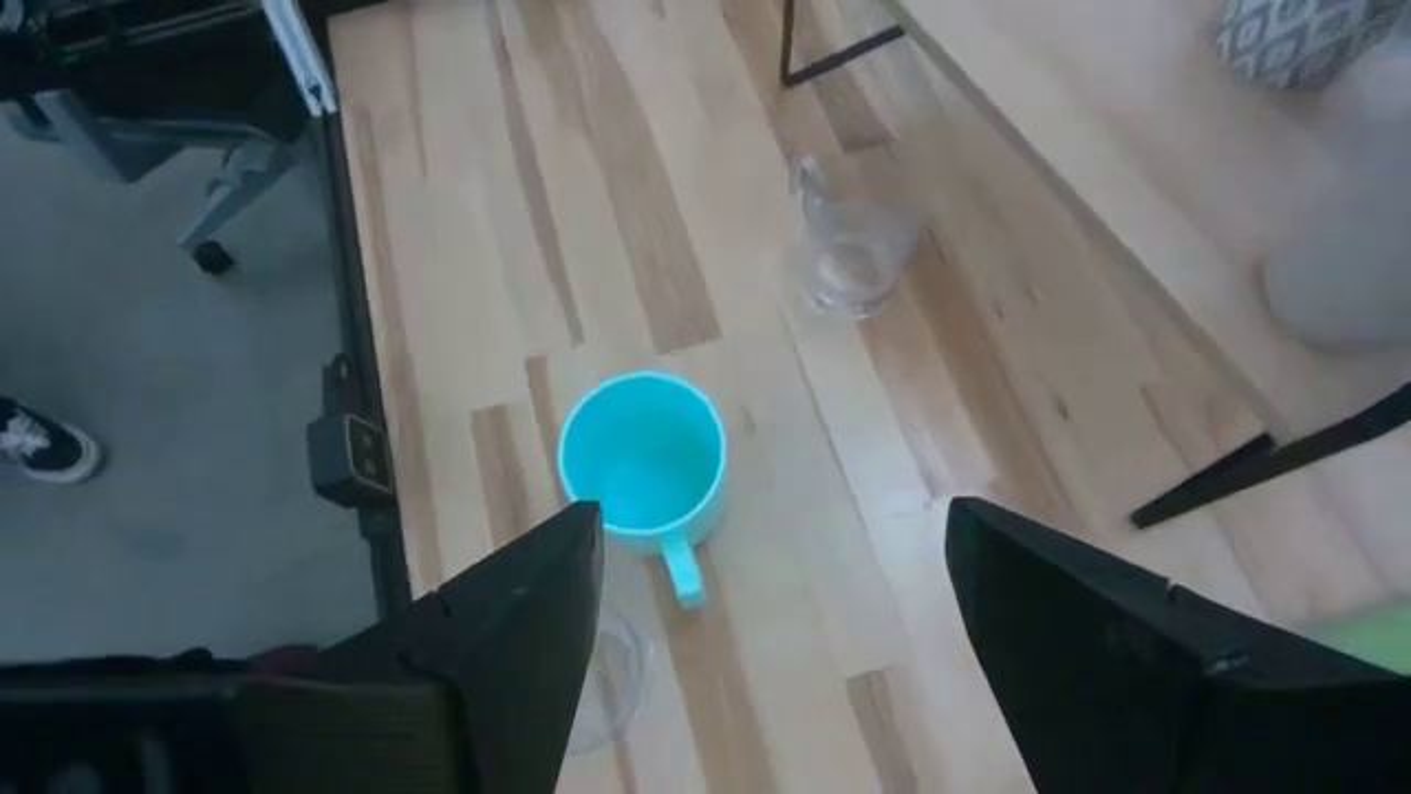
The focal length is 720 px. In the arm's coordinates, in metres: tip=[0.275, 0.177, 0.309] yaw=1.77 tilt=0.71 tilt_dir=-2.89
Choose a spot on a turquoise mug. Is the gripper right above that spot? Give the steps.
Turquoise mug: at (642, 462)
Going straight down, the gripper lands at: (755, 626)
Offset right in the picture: about -0.065 m
Offset up in the picture: about 0.092 m
Picture right, in the arm's axes = (cos(yaw), sin(yaw)) = (cos(1.77), sin(1.77)) = (-0.198, 0.980)
Picture up, in the arm's axes = (-sin(yaw), cos(yaw)) = (-0.980, -0.198)
Move = offset right * picture right + offset up * picture up = -0.065 * (-0.198, 0.980) + 0.092 * (-0.980, -0.198) = (-0.077, -0.082) m
New position = tip + move = (0.275, 0.177) + (-0.077, -0.082) = (0.198, 0.095) m
Distance to move = sqrt((-0.077)^2 + (-0.082)^2) = 0.112 m
Lined up (within 0.02 m)? 0.112 >= 0.02, so no
